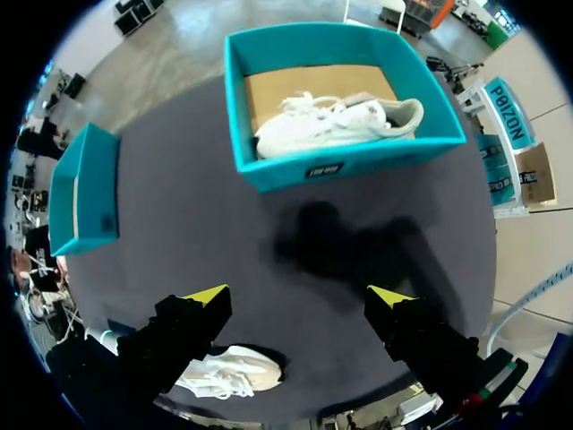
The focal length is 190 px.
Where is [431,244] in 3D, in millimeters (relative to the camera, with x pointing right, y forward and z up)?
(297, 344, -53)

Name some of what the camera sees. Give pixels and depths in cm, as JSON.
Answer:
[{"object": "teal shoebox", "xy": [354, 159], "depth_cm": 23.4}, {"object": "white sneaker", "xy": [337, 116], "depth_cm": 24.2}]

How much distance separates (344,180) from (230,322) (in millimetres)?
356

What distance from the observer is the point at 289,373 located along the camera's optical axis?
1.058 feet

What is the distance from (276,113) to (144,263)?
442 millimetres

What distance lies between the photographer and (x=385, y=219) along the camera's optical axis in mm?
340

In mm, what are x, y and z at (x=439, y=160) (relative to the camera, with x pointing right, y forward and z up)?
(341, 350, 145)

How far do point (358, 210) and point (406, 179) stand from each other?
13.4 cm

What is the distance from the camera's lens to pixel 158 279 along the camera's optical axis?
31.9 centimetres

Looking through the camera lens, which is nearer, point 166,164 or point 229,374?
point 229,374

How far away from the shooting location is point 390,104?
257mm

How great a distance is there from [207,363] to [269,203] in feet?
1.13

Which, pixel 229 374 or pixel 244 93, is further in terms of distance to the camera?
pixel 244 93

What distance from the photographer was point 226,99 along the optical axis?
1.104 feet

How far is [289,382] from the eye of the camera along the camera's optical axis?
1.053 ft

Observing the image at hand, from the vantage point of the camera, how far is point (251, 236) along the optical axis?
0.33 meters

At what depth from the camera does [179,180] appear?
0.33 meters
